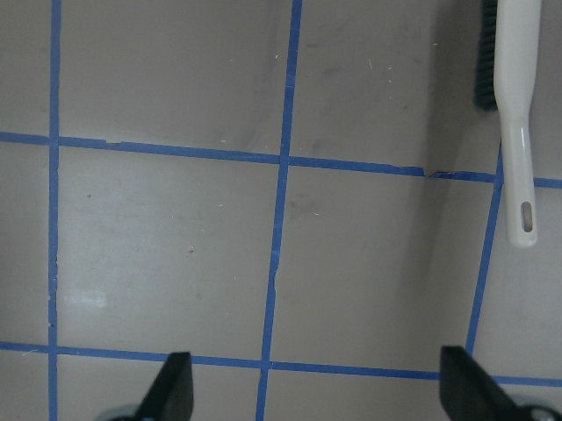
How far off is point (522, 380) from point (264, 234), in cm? 35.8 centimetres
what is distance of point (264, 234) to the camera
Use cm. 45.0 centimetres
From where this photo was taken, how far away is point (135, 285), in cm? 45.6 centimetres
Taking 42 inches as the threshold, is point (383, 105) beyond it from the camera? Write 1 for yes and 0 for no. 0
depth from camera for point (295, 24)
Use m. 0.414 metres
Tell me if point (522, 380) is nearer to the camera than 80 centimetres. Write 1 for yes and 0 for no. 1
